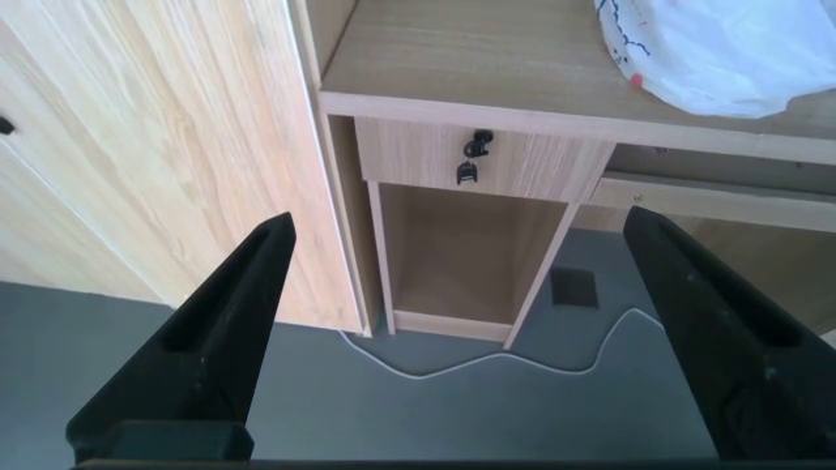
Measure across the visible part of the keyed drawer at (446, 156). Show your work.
Actual span ≈ 27.5 cm
Opposite edges: (359, 148), (601, 172)
Span in pixels = √((601 − 359)² + (172 − 148)²) = 243 px
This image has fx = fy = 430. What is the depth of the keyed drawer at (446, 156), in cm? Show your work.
Distance from the camera = focal length × actual span ÷ span in pixels = 430 × 27.5 ÷ 243 = 48.7 cm
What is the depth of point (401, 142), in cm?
47.4
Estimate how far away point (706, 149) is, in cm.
42.1
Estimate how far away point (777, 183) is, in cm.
48.7
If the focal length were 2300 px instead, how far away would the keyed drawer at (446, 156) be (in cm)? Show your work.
Distance from the camera = focal length × actual span ÷ span in pixels = 2300 × 27.5 ÷ 243 = 260.3 cm
